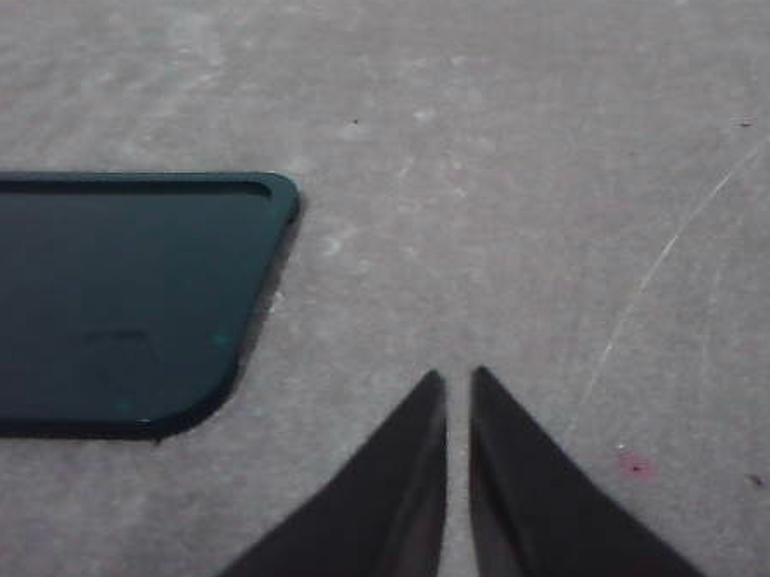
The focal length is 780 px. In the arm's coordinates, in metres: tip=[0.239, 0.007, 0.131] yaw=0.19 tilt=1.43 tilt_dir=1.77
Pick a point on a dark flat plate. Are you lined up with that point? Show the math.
Dark flat plate: pixel (63, 298)
Spot straight below the gripper: below the picture
Error right in the picture ≈ -0.167 m
Error up in the picture ≈ 0.169 m
Picture right, in the arm's axes = (cos(yaw), sin(yaw)) = (cos(0.19), sin(0.19)) = (0.982, 0.189)
Picture up, in the arm's axes = (-sin(yaw), cos(yaw)) = (-0.189, 0.982)
Move = error right × picture right + error up × picture up = -0.167 × (0.982, 0.189) + 0.169 × (-0.189, 0.982) = (-0.196, 0.134) m
New position = tip + move = (0.239, 0.007) + (-0.196, 0.134) = (0.043, 0.141) m
Distance to move = √((-0.196)² + 0.134²) = 0.237 m
Lined up (within 0.02 m)? 0.237 ≥ 0.02, so no
